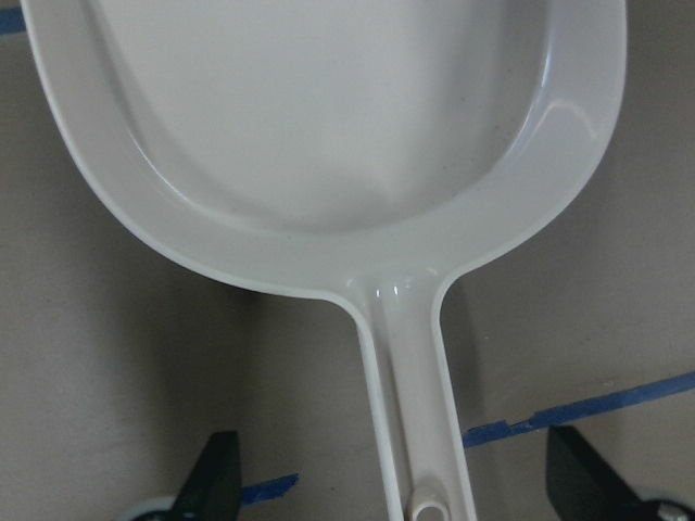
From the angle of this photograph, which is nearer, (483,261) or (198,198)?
(483,261)

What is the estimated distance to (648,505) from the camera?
105 mm

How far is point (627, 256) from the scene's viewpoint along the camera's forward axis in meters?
0.256

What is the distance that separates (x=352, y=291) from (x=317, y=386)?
0.276ft

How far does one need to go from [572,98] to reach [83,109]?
19.7cm

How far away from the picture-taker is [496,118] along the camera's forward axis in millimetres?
234

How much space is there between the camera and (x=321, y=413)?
0.248m

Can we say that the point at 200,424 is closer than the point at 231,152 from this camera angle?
No

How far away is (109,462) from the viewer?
9.43 inches

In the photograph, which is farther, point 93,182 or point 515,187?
point 515,187

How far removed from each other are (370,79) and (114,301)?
153 millimetres

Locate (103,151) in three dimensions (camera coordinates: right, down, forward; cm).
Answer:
(-9.2, -4.1, 18.7)

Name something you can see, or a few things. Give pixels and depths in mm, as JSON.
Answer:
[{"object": "dustpan handle", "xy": [418, 434], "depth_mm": 180}]

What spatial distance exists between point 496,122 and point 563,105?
29mm

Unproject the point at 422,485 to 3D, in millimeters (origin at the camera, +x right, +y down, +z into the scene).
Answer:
(26, 79, 179)

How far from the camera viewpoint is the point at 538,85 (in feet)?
0.755

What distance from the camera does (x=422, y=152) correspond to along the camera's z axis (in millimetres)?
234

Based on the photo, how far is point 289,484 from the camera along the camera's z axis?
0.252 m
